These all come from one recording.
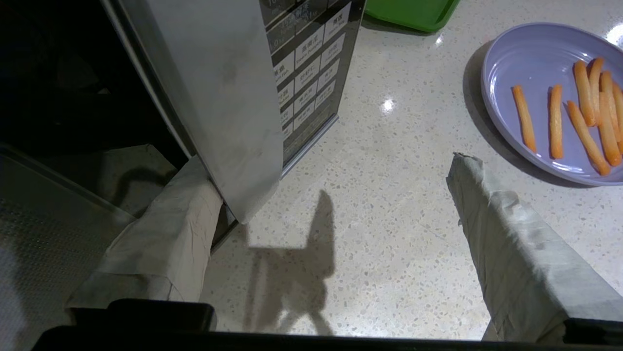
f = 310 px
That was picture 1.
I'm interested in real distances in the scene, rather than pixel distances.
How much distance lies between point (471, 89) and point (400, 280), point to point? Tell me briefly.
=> Roughly 22.8 cm.
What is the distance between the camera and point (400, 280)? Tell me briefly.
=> Roughly 26.2 cm from the viewpoint.
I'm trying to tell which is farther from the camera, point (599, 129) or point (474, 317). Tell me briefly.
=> That's point (599, 129).
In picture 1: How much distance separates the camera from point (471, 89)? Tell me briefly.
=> 34.6 cm from the camera.
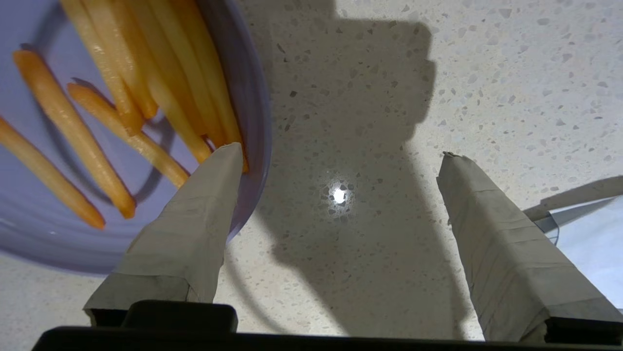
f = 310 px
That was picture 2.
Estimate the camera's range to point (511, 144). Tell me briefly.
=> Maybe 16.3 cm.
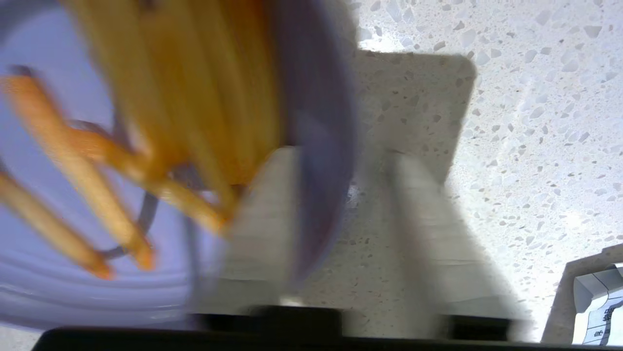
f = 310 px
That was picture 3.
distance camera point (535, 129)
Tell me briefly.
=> Maybe 11.9 cm.
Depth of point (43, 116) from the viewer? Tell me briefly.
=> Somewhere near 11.2 cm.
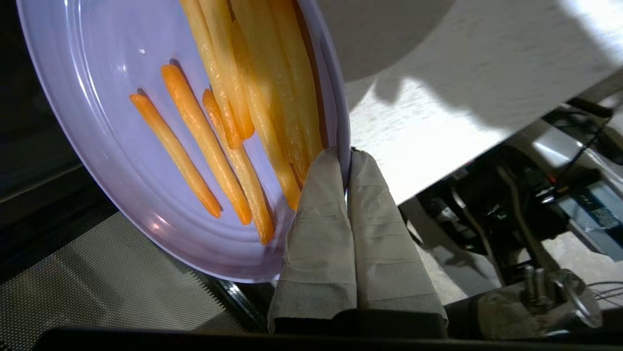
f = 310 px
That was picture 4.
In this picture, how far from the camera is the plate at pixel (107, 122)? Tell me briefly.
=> It's 20.0 cm away.
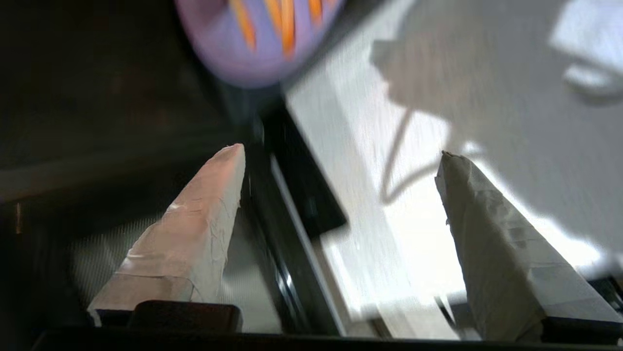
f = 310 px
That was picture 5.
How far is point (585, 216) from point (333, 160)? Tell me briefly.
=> 20.4 cm or so.
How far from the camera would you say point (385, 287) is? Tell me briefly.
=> About 32.5 cm from the camera.
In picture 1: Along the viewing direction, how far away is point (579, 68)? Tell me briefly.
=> 34.1 cm from the camera.
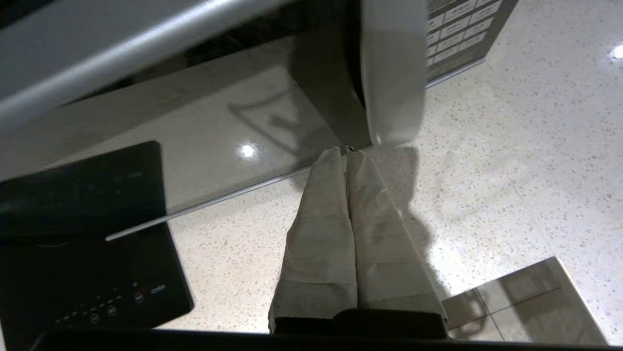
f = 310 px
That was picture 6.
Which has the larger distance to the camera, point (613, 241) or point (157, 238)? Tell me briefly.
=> Point (157, 238) is farther.
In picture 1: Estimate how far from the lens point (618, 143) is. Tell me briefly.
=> Its depth is about 31.1 cm.
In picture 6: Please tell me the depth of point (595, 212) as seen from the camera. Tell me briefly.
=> The depth is 30.2 cm.
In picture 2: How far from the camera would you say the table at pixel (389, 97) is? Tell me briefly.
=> Roughly 15.3 cm from the viewpoint.
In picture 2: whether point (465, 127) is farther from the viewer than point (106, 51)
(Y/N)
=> Y
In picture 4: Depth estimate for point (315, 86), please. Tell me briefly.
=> About 12.8 cm from the camera.
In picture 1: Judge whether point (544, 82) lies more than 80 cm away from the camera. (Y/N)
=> N
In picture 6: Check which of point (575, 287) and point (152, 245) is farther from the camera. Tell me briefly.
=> Point (152, 245).
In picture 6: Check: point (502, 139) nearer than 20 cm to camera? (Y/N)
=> N
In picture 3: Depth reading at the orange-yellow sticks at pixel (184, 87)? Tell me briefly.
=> 10.7 cm, roughly.
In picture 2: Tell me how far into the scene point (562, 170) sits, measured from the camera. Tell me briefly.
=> Approximately 16.9 cm.
